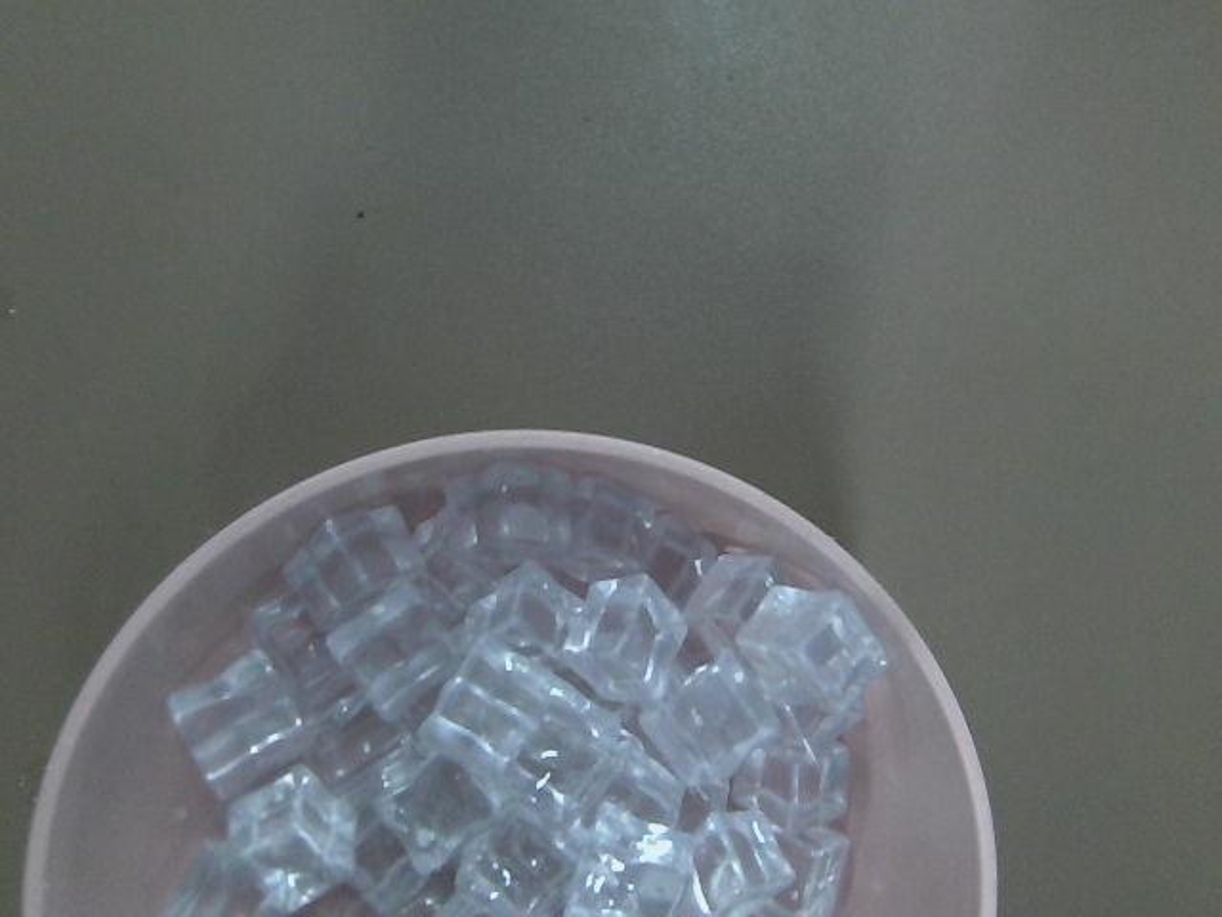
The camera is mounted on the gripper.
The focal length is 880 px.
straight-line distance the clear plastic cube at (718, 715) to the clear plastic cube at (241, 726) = 0.116m
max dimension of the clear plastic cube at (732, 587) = 0.022m
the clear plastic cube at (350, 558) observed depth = 0.214m
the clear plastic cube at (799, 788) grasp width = 0.031m
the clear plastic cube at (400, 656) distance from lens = 0.216m
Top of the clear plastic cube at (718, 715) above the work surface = 0.065m
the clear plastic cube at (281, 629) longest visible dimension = 0.034m
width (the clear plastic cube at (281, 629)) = 0.013m
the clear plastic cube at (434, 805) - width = 0.026m
